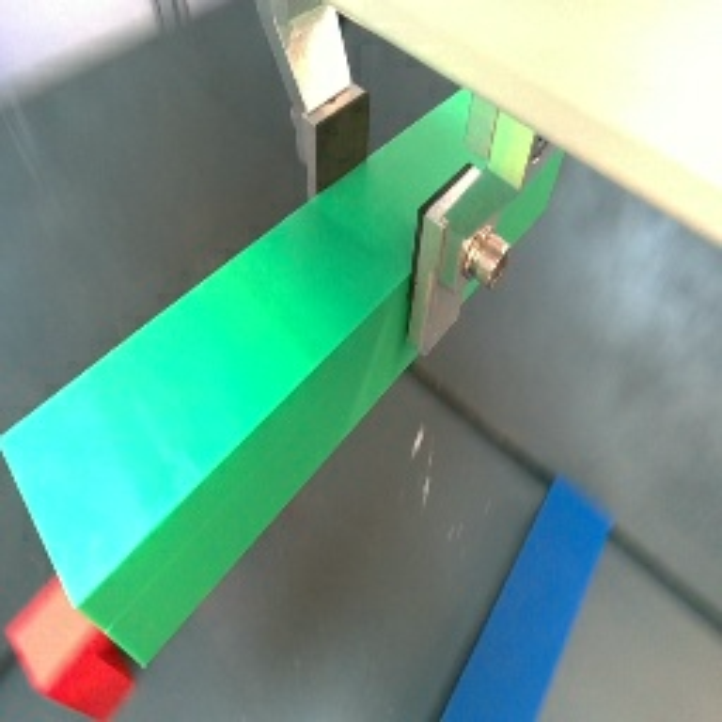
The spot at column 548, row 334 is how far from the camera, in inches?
12.8 in
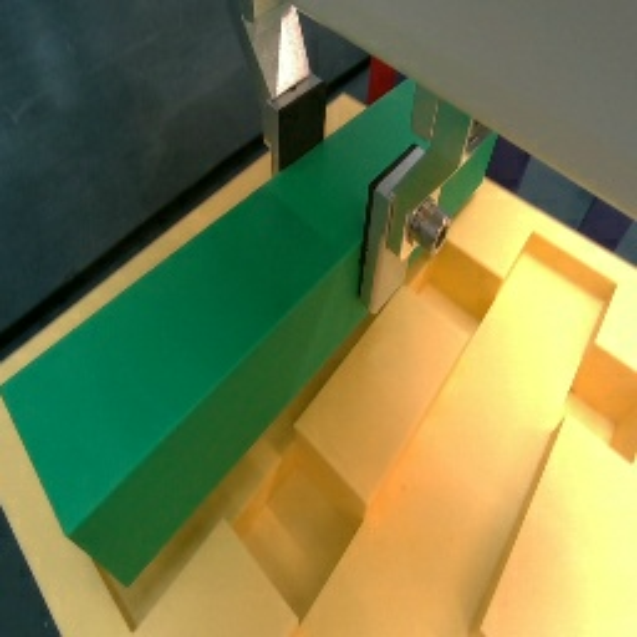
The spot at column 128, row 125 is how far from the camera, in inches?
10.0 in
